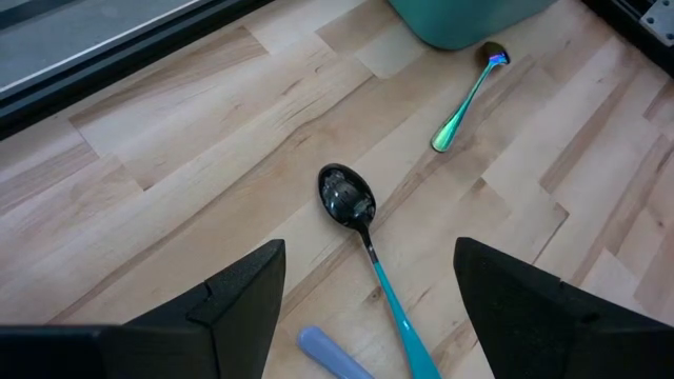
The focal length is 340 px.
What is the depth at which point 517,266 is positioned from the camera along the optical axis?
83 millimetres

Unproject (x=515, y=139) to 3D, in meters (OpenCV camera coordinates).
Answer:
(0.180, -0.055, 0.349)

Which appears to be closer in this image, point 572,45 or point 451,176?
point 451,176

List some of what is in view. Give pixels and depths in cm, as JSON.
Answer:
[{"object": "teal handle", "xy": [399, 315], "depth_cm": 26.1}]

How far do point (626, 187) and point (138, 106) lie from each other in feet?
1.576

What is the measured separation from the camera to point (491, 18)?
0.346 metres

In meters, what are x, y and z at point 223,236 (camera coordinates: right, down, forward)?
(-0.089, 0.033, 0.261)

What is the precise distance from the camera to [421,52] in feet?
1.192

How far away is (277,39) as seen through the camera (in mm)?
332

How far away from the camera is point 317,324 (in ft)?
0.830

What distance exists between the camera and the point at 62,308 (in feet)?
0.739

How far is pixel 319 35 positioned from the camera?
344mm

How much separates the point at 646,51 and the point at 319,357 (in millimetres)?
539

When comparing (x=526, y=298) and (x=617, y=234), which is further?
(x=617, y=234)

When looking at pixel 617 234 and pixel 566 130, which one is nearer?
pixel 617 234

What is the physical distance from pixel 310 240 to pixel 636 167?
36.7 centimetres

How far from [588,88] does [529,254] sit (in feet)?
0.758

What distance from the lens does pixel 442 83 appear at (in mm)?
355
